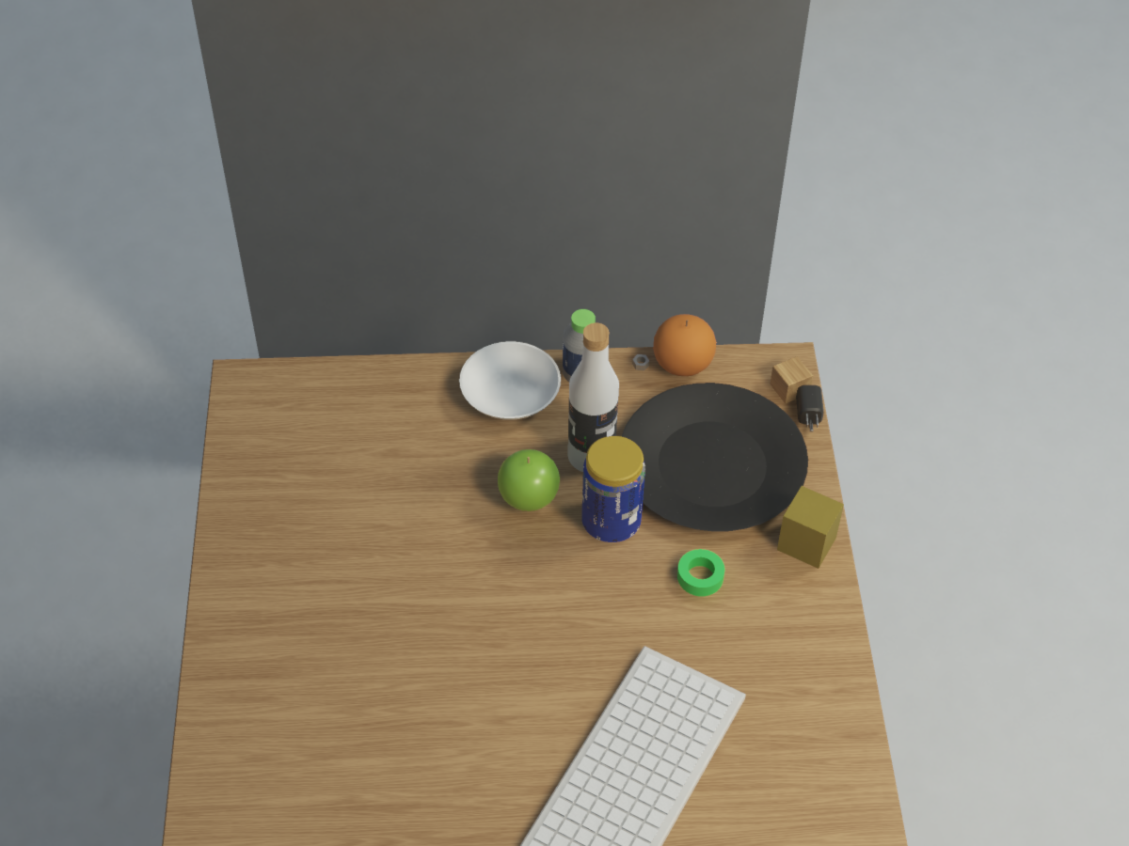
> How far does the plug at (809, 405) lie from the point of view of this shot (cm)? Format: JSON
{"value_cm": 220}
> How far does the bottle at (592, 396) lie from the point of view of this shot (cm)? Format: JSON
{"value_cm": 206}
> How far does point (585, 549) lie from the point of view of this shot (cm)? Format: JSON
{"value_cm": 210}
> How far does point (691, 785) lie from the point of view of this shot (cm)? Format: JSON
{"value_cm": 189}
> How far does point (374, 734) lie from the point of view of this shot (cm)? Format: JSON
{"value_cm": 194}
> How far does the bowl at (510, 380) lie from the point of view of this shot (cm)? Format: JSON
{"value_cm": 226}
